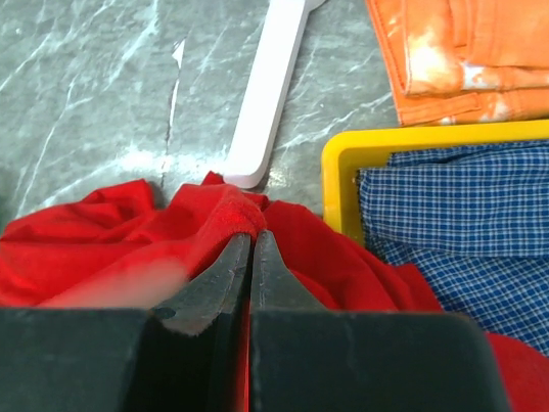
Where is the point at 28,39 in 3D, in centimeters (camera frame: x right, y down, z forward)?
(-24.8, -16.7, 38.9)

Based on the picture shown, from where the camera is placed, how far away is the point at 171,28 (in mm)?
362

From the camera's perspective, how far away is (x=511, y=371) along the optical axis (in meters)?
0.220

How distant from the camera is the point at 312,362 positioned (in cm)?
3.1

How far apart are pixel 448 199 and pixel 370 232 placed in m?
0.058

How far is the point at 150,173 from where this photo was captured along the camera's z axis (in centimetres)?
36.0

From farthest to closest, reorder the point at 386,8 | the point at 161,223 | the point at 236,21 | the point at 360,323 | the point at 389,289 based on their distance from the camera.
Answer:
the point at 236,21
the point at 386,8
the point at 161,223
the point at 389,289
the point at 360,323

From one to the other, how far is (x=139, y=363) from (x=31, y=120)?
429 mm

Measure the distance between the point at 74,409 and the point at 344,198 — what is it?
0.256 m

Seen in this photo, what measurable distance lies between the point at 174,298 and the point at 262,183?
26.1cm

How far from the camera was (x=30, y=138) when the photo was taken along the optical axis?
0.384 m

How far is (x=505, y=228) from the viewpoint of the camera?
0.261 meters

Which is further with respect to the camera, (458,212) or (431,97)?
(431,97)

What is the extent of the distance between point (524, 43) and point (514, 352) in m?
0.209

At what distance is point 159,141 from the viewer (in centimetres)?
36.0

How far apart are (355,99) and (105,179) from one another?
0.772ft

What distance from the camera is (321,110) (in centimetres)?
33.6

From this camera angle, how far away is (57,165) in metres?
0.378

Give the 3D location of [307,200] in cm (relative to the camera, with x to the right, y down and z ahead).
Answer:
(2.7, -0.4, 33.5)

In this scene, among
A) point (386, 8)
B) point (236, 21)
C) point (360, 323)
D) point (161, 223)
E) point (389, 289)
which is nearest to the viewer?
point (360, 323)

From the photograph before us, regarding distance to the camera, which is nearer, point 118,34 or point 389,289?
point 389,289

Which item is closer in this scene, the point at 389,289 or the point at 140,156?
the point at 389,289

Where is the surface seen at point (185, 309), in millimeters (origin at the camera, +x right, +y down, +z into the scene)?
(-17, 20, 78)
